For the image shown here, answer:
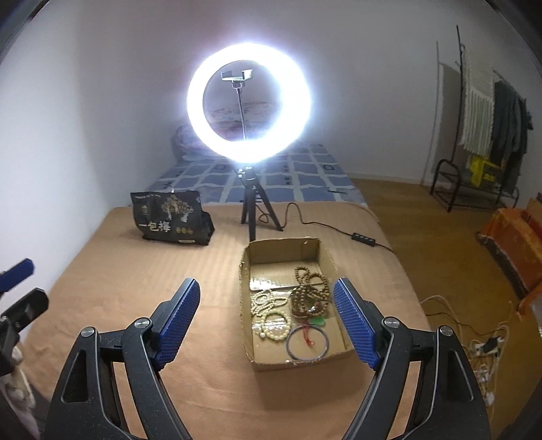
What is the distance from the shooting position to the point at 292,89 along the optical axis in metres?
0.33

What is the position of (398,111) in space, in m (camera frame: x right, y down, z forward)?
(1.141, -0.979, 1.340)

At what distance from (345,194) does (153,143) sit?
3.271 feet

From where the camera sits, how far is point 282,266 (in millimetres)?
457

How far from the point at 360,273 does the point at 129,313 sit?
1.719 feet

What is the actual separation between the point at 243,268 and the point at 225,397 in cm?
24.6

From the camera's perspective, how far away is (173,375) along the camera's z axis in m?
0.25

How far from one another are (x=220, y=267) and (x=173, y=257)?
136mm

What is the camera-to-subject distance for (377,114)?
1.39 meters

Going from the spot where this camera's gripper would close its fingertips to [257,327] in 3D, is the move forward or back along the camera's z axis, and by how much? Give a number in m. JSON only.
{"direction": "forward", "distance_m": 0.205}

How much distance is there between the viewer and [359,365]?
0.26 m

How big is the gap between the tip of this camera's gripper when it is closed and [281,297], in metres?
0.28

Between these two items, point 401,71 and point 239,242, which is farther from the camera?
point 401,71

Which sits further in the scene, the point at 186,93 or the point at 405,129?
the point at 405,129

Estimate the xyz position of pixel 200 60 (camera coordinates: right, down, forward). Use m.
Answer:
(-0.504, -1.256, 1.163)

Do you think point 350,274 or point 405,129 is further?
point 405,129

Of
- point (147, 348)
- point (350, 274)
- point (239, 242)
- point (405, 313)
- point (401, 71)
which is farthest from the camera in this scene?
point (401, 71)

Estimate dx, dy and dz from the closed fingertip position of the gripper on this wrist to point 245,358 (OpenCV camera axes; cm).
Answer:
(-3.5, 18.3, 16.0)

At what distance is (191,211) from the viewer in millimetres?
497

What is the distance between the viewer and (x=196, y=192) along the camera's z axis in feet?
1.55

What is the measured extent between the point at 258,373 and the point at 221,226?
0.43 meters

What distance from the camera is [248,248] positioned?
0.44 m

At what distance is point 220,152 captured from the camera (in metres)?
0.45

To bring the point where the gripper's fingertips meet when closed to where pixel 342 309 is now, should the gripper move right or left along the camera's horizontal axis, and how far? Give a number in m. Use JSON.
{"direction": "right", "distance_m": 0.040}

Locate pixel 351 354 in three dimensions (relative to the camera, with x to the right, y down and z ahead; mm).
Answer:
(136, 209, 268)

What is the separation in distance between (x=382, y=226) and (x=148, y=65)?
164.4 centimetres

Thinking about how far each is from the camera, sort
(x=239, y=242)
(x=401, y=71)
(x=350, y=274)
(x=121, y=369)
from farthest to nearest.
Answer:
(x=401, y=71) > (x=239, y=242) > (x=350, y=274) > (x=121, y=369)
